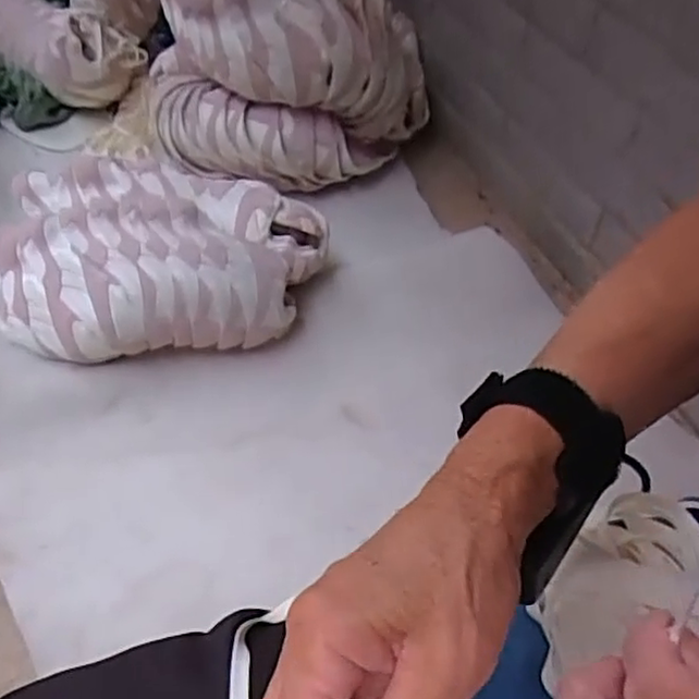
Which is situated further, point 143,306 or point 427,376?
point 427,376

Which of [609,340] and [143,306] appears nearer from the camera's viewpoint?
[609,340]

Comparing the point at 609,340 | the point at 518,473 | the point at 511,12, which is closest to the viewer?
the point at 518,473

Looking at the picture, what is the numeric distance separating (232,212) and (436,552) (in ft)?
2.619

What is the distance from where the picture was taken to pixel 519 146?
43.94 inches

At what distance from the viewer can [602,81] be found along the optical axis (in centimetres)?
91.3

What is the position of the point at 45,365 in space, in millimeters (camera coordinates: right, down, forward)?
(-389, 24, 903)

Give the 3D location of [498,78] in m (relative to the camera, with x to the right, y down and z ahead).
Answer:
(0.221, -0.405, 1.167)

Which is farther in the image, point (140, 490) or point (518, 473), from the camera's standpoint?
point (140, 490)

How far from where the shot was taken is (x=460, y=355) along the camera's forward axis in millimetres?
993

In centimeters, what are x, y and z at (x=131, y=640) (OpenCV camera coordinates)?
(-21.7, 29.0, 68.3)

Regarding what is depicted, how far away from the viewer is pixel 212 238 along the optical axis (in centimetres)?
88.1

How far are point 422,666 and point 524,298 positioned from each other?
0.868 m

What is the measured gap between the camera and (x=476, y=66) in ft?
4.035

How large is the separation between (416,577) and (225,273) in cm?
68.2

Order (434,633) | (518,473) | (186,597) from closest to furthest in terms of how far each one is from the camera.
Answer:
(434,633)
(518,473)
(186,597)

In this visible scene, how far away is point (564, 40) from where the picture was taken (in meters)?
0.971

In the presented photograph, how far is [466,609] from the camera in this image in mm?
225

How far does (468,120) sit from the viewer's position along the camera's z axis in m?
1.265

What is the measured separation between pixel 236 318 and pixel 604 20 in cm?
55.9

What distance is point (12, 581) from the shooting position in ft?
2.359

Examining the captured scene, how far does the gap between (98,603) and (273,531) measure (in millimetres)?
193

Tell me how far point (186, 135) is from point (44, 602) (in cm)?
75.9
